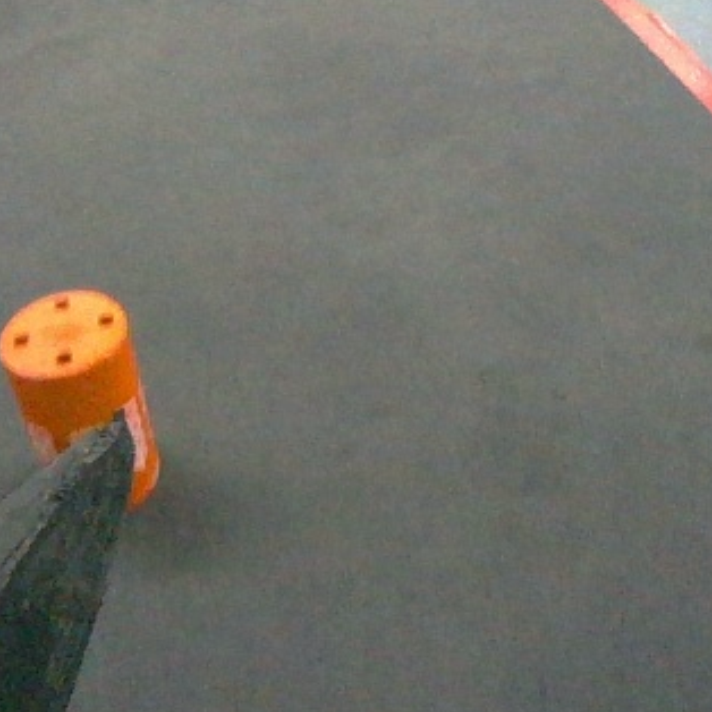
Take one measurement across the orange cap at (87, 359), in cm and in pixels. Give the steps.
Actual size ≈ 4.1 cm
Edges: (14, 389), (130, 342)
Size in the image = sqrt((130 - 14)^2 + (389 - 342)^2) = 125 px
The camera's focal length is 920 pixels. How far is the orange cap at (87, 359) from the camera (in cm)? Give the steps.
Depth = focal length * actual size / size in the image = 920 * 4.1 / 125 = 30.2 cm
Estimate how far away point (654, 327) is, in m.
0.460
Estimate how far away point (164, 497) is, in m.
0.366
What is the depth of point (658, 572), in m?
0.340
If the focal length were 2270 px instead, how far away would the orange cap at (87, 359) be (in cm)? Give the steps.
Depth = focal length * actual size / size in the image = 2270 * 4.1 / 125 = 74.5 cm
